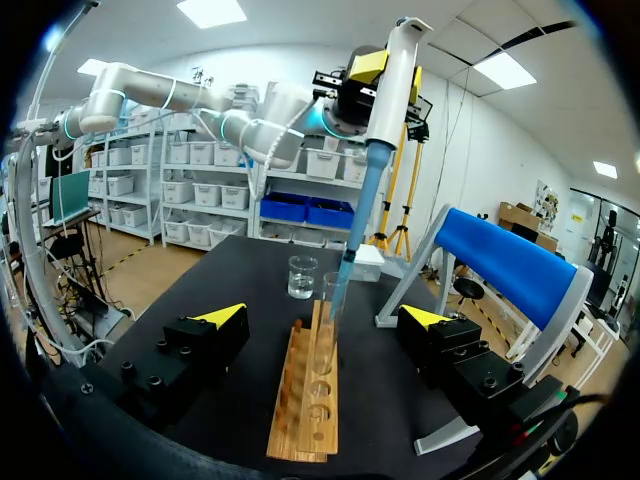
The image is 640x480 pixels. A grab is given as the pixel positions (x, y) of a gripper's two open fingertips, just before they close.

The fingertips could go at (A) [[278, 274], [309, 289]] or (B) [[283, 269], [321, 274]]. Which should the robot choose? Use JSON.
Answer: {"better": "B", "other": "slips"}

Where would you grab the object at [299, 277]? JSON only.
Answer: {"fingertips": [[284, 269], [320, 274]]}

